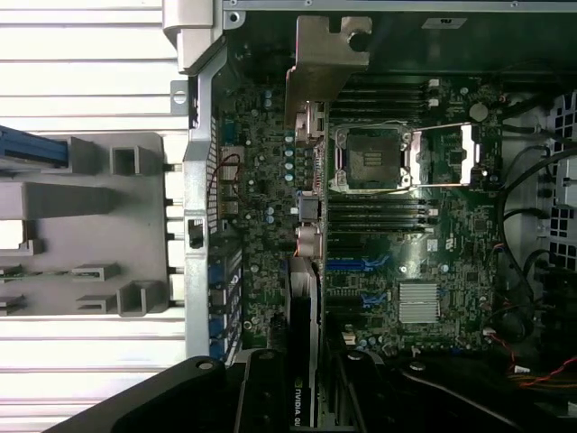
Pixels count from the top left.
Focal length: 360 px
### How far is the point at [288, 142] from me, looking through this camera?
0.383 meters

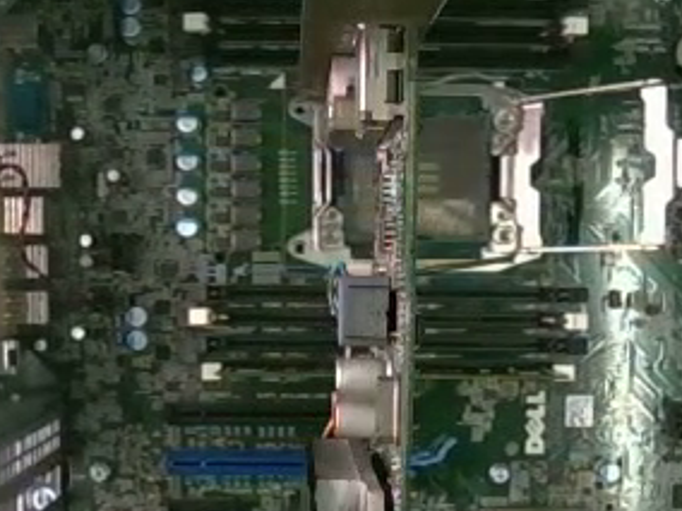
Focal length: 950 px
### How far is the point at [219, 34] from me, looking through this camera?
0.384 meters

